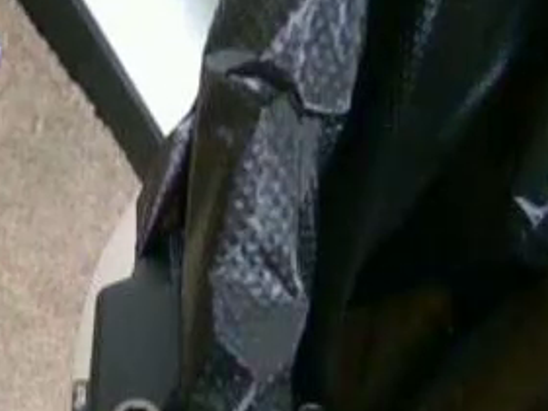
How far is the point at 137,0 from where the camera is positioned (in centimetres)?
52.8

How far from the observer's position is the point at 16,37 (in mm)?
508

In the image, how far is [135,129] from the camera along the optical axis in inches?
25.32

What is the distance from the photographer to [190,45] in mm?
559

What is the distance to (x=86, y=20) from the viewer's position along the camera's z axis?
541mm

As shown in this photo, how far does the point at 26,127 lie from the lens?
515 mm

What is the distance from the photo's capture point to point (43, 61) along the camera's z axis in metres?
0.539
